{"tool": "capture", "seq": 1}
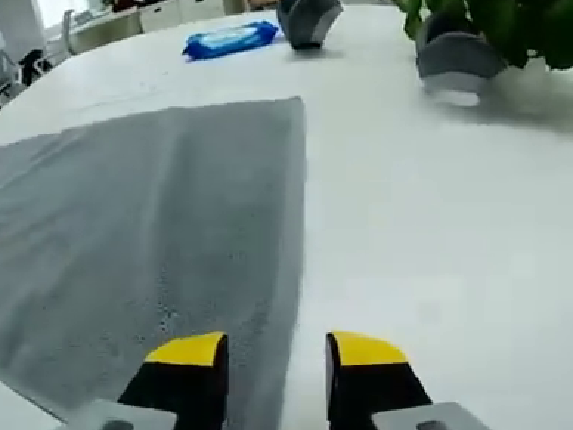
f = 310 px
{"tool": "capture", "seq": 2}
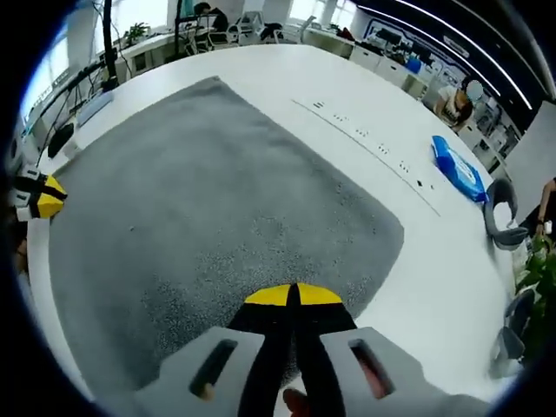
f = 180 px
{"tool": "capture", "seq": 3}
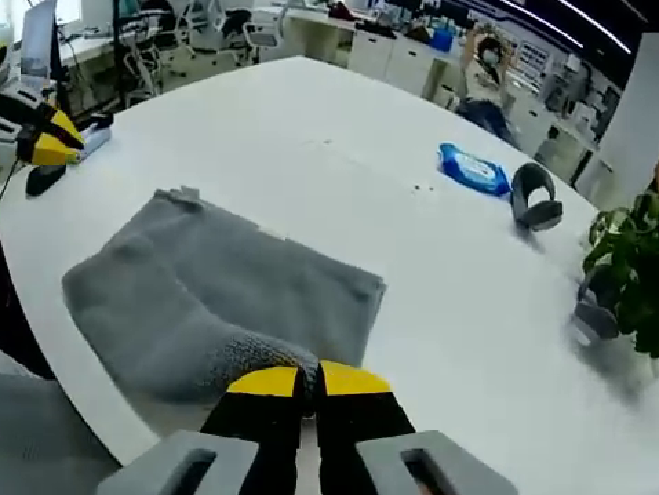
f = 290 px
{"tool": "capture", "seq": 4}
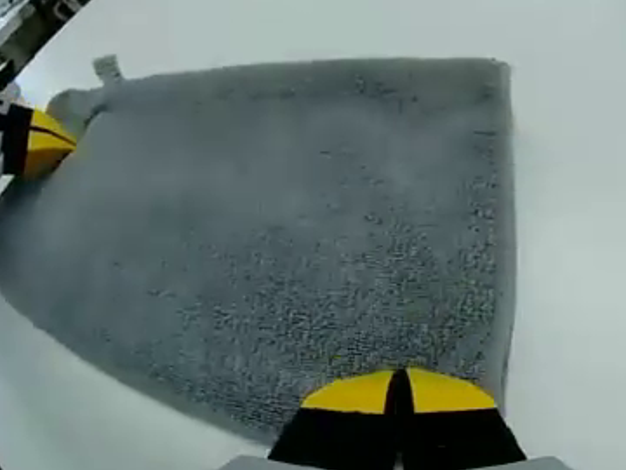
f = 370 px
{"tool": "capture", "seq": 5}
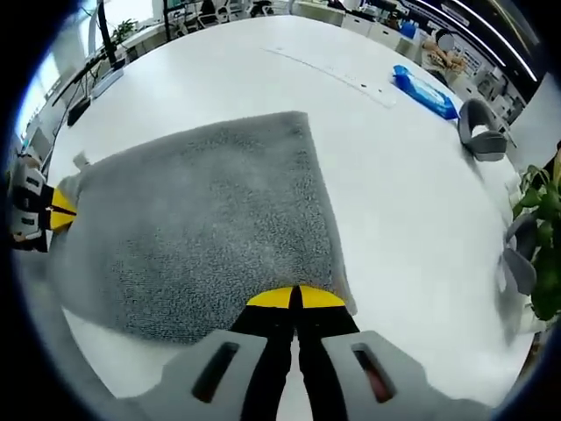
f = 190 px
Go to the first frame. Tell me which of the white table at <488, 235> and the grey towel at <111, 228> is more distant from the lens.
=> grey towel
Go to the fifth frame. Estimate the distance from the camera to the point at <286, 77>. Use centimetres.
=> 23.5
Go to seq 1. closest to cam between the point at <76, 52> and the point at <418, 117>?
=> point at <418, 117>
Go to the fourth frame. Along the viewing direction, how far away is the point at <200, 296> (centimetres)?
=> 15.0
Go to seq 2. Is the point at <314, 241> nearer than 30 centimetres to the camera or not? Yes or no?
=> yes
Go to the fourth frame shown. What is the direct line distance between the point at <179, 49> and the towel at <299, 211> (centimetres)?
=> 22.9
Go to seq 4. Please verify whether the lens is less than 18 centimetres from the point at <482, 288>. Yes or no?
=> yes
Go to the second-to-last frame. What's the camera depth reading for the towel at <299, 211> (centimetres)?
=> 15.0
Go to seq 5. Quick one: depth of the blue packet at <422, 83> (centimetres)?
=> 28.5
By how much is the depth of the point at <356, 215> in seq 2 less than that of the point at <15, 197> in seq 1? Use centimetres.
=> 11.6
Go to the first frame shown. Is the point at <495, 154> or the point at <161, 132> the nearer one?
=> point at <495, 154>
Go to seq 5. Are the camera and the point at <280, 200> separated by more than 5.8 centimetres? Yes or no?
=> yes
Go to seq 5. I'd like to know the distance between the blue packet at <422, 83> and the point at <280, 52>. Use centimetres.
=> 33.8
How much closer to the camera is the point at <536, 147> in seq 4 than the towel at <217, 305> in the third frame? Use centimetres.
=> 14.1
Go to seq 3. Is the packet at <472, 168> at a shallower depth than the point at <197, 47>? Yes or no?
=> yes
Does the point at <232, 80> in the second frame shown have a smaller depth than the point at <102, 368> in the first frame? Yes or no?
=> no
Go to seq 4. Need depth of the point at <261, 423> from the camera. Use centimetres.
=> 12.4
